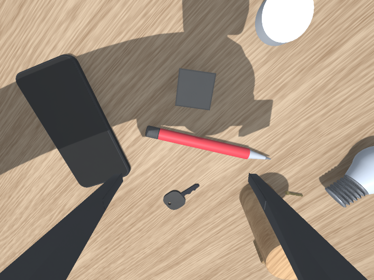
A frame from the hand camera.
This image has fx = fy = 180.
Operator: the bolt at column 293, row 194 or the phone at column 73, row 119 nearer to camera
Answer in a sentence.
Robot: In this photo, of the bolt at column 293, row 194 and the phone at column 73, row 119, the one closer to the camera is the phone.
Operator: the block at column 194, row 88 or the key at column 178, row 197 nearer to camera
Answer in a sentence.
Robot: In this photo, of the block at column 194, row 88 and the key at column 178, row 197, the one closer to the camera is the block.
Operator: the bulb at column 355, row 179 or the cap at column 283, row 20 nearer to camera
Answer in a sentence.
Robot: In this photo, of the bulb at column 355, row 179 and the cap at column 283, row 20, the one closer to the camera is the cap.
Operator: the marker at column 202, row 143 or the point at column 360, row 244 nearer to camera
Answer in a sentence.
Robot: In this photo, of the marker at column 202, row 143 and the point at column 360, row 244, the one closer to the camera is the marker at column 202, row 143.
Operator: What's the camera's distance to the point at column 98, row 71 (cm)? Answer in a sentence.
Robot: The depth of the point at column 98, row 71 is 18.1 centimeters.
